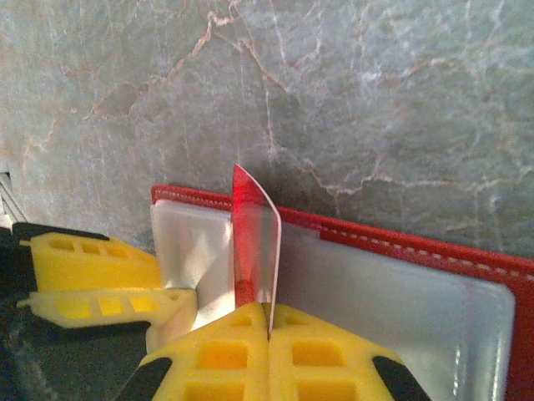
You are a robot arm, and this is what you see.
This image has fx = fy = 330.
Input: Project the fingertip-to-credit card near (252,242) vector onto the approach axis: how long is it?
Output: 0.024 m
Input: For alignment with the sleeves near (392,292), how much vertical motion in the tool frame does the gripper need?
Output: 0.015 m up
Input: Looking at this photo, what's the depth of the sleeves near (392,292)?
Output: 0.081 m
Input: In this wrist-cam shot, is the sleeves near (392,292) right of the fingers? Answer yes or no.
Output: Yes
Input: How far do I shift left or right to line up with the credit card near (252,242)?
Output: 0.006 m to the left
